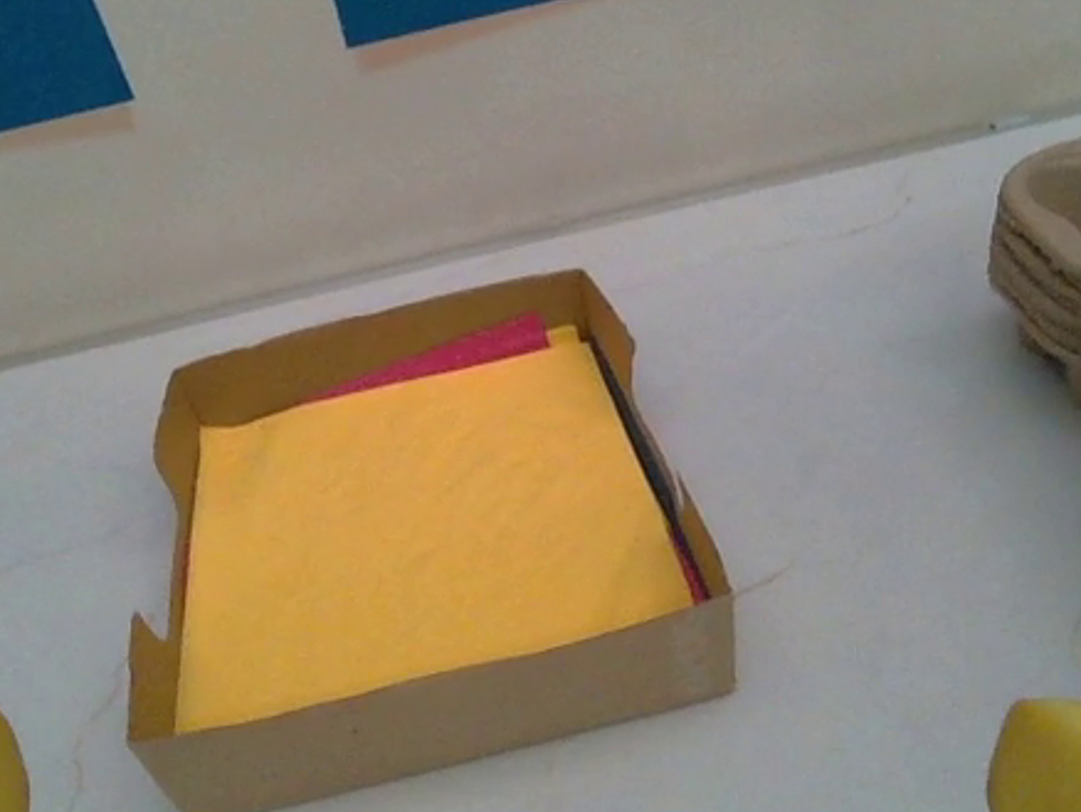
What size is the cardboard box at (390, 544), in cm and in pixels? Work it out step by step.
Real size ≈ 21.8 cm
Edge pixels: (171, 600), (669, 473)
Apparent size = √((669 - 171)² + (600 - 473)²) = 514 px
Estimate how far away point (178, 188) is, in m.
0.586
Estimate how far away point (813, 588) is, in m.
0.380
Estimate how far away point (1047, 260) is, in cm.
38.9
